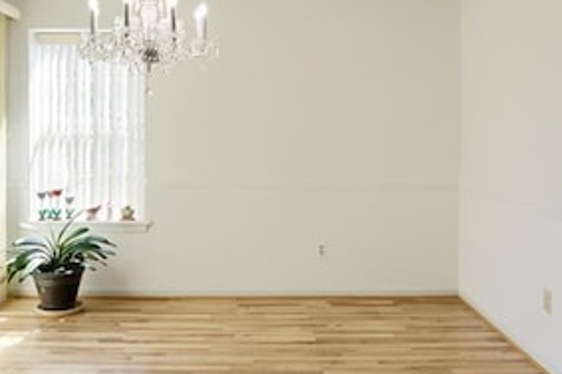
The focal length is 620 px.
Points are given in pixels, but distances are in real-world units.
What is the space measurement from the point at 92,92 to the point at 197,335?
88.8 inches

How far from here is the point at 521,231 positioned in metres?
4.05

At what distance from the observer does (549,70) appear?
11.6ft

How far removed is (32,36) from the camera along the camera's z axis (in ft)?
16.7

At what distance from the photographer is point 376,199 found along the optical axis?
529cm

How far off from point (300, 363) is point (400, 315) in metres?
1.28

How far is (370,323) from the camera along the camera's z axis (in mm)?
4612

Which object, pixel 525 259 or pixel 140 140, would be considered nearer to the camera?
pixel 525 259

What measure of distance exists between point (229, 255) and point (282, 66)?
5.46 feet

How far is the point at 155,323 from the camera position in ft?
15.0

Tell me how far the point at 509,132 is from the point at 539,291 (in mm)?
1064

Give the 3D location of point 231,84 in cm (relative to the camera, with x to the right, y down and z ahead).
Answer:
(-42, -87, 515)

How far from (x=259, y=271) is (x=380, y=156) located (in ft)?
4.66

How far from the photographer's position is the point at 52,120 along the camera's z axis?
518 cm

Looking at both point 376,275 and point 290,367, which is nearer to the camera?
point 290,367

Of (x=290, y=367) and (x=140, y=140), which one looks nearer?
(x=290, y=367)

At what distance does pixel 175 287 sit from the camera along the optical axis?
5288 mm

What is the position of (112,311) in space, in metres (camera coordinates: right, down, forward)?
(-1.32, 0.95, 4.88)

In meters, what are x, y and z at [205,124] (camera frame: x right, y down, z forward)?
(-0.64, -0.54, 5.18)

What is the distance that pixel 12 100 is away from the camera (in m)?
5.11

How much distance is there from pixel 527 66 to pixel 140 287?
3.47m
